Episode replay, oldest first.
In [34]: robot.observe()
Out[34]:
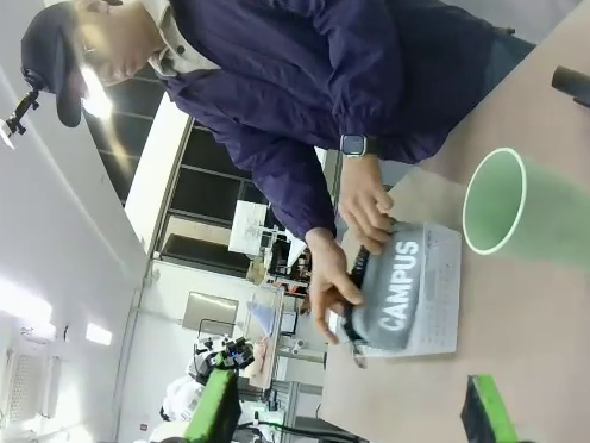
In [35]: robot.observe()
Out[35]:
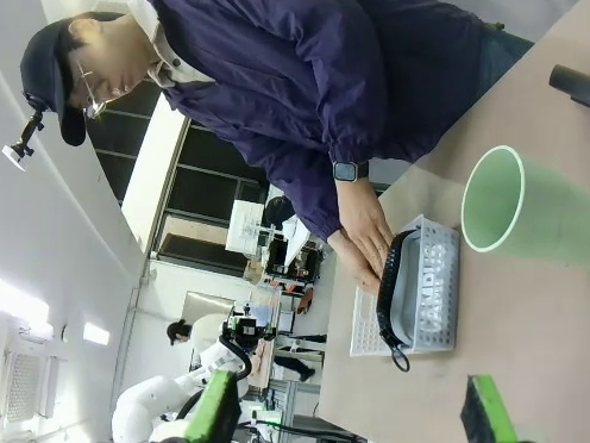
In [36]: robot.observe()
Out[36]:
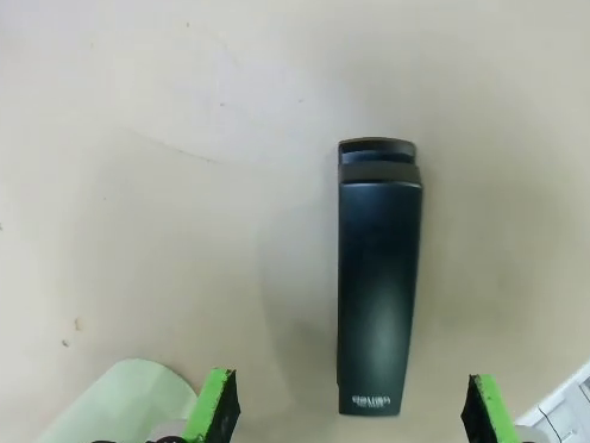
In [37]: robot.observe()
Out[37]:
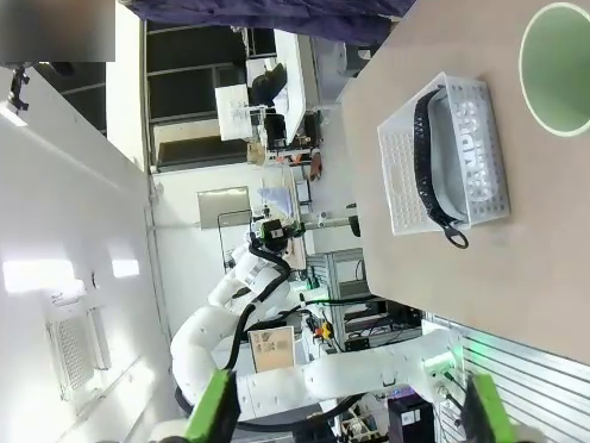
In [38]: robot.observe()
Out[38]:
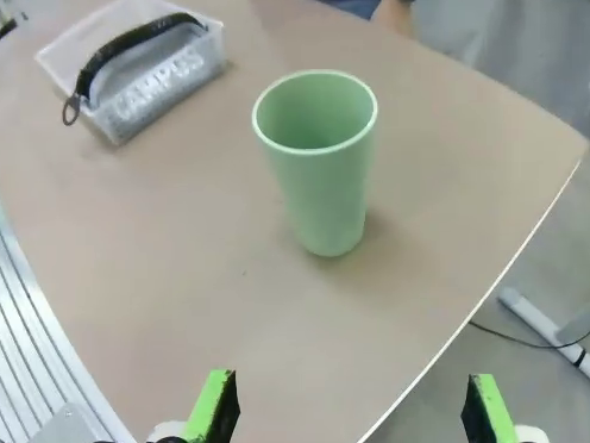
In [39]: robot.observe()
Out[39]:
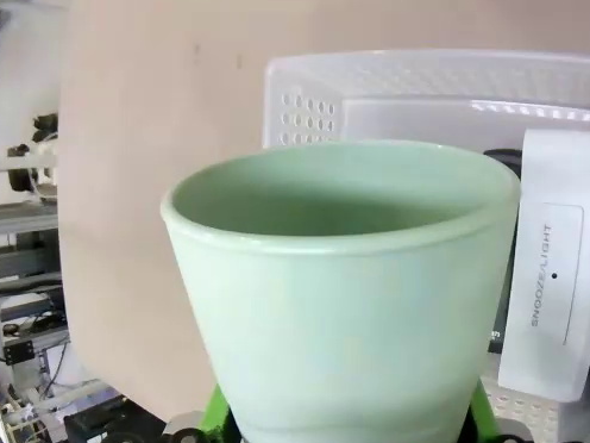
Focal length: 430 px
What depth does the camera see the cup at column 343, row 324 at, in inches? Roughly 2.6 in.
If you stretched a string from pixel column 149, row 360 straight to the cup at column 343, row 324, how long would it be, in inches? Roughly 22.4 in.
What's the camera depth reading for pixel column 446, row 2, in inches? Roughly 9.7 in.
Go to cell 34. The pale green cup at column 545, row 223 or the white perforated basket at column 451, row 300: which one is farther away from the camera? The white perforated basket.
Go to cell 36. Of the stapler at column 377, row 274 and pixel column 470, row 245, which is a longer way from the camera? Pixel column 470, row 245.
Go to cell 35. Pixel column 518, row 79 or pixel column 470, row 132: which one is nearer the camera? Pixel column 518, row 79.
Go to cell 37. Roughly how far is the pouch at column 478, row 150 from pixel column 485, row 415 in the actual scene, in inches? Roughly 20.8 in.
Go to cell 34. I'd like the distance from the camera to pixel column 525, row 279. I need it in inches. Roughly 20.5 in.
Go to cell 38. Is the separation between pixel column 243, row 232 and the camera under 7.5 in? No.
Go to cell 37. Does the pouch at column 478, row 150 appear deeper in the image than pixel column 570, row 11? Yes.
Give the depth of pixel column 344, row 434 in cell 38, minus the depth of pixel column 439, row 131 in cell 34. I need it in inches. -19.2 in.
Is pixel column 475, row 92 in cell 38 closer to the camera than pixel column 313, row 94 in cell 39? No.
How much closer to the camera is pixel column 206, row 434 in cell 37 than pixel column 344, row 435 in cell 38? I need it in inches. 8.6 in.
